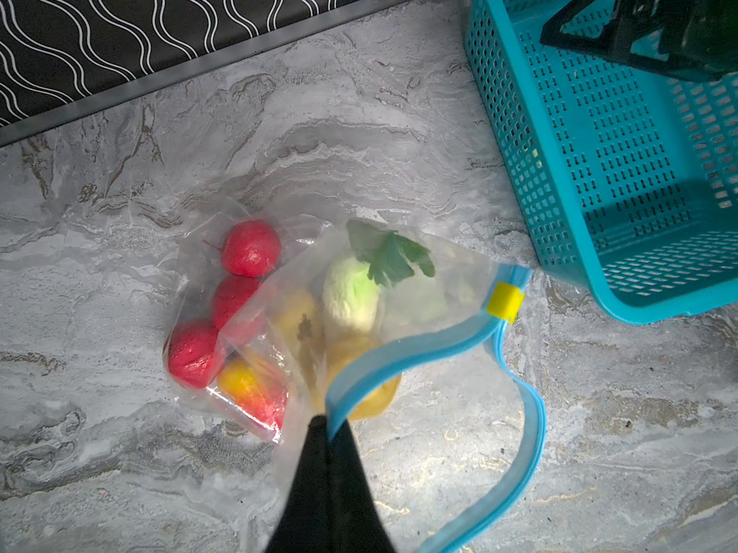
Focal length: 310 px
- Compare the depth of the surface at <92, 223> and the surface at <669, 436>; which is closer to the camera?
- the surface at <92, 223>
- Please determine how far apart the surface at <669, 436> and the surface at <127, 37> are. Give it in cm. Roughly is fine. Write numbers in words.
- seventy-one centimetres
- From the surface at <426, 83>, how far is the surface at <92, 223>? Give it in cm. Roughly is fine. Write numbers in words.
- forty-two centimetres
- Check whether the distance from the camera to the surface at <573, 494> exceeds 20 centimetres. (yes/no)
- yes
